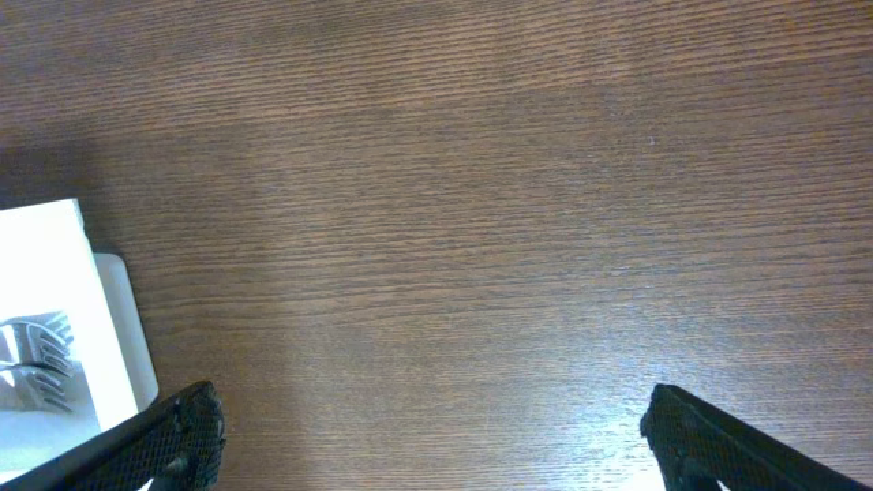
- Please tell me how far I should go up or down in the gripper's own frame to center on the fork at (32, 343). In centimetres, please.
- down by 7.2 centimetres
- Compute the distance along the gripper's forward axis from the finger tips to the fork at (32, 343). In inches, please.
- 4.5 inches
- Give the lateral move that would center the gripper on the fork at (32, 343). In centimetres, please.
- left by 21.1 centimetres
